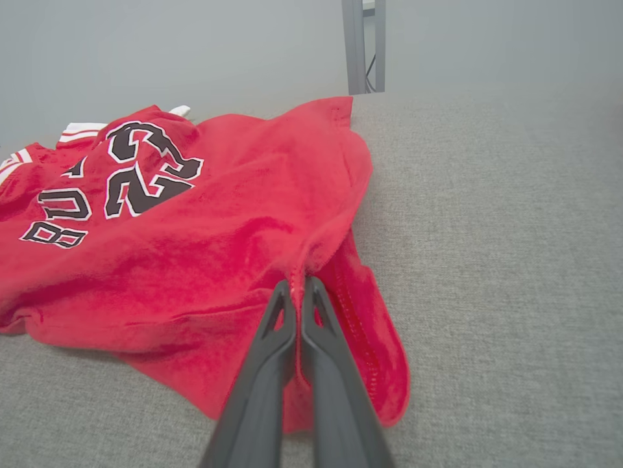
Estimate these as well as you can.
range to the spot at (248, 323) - 5.4 in
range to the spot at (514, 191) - 7.8 in
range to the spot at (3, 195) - 9.8 in
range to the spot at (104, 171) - 9.0 in
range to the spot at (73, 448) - 4.9 in
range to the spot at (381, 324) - 5.1 in
